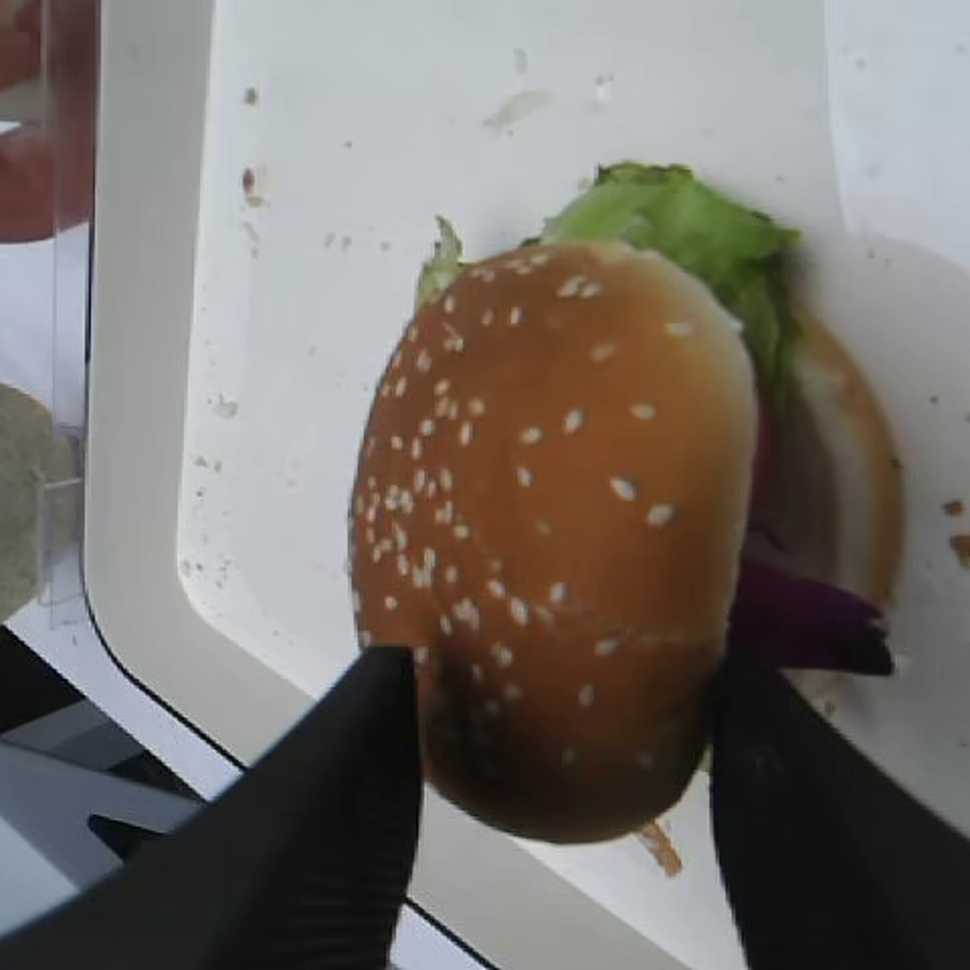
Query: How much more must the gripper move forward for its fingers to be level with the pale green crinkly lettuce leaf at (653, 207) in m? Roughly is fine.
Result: 0.07
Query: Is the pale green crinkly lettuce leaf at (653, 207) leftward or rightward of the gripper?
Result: right
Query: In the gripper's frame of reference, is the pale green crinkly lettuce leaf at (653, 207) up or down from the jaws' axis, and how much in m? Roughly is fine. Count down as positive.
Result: -0.05
